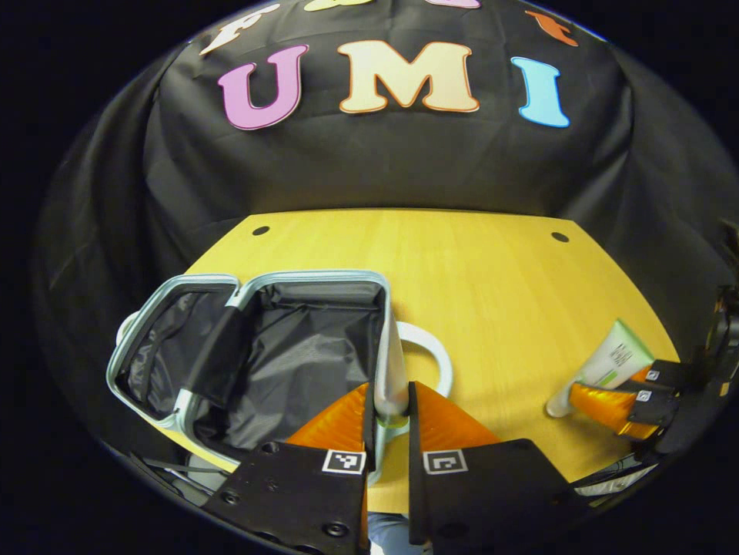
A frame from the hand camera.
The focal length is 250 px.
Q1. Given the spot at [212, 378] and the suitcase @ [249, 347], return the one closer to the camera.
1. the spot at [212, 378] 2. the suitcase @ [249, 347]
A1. 1

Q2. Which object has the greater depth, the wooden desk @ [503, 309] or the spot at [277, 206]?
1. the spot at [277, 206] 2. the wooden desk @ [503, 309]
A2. 1

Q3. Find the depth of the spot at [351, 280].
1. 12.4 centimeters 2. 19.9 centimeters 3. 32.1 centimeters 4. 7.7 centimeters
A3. 3

